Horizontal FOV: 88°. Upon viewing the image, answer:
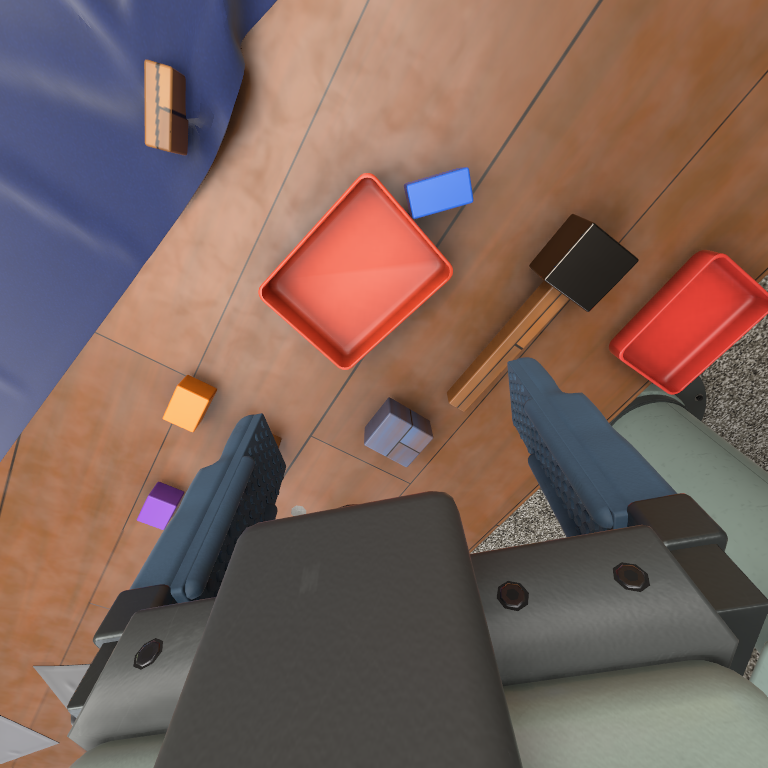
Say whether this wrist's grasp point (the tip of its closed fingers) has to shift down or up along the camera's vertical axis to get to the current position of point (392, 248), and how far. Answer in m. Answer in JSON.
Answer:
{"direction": "up", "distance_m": 0.136}

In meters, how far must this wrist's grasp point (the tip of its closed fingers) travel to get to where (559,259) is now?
0.250

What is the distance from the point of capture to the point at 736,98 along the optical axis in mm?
315

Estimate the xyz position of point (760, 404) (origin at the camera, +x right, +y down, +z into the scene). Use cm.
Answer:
(127.5, 6.9, 134.4)

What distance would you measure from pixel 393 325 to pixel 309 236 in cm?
10.4

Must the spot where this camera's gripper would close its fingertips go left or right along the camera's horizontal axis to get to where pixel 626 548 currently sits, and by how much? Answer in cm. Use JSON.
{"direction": "right", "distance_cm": 3.7}

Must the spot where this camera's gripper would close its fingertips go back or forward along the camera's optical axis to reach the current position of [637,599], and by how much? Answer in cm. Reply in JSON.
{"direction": "back", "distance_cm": 10.1}

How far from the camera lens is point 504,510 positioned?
0.523m

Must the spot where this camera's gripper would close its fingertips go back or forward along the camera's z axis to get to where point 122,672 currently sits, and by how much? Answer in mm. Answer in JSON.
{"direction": "back", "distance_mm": 93}

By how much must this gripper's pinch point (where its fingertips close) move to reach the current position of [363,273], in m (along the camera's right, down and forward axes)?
(-0.021, -0.116, 0.212)

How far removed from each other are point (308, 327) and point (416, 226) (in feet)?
0.450

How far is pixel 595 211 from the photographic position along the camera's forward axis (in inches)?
13.85

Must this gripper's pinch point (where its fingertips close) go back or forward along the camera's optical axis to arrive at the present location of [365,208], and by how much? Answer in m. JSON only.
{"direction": "forward", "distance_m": 0.186}

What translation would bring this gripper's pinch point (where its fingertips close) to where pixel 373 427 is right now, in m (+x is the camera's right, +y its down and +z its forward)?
(-0.013, 0.034, 0.269)

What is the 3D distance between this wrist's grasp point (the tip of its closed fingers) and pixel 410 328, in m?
0.253

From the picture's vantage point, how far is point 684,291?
1.263 ft

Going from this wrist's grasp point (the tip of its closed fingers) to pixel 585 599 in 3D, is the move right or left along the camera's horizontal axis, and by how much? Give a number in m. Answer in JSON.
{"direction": "right", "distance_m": 0.028}

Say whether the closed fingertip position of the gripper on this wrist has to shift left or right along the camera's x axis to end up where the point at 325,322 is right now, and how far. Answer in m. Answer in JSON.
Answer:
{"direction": "left", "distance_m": 0.060}

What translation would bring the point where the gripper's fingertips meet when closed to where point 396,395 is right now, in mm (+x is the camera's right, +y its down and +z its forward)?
(12, 0, 279)

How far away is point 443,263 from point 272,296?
0.160 m
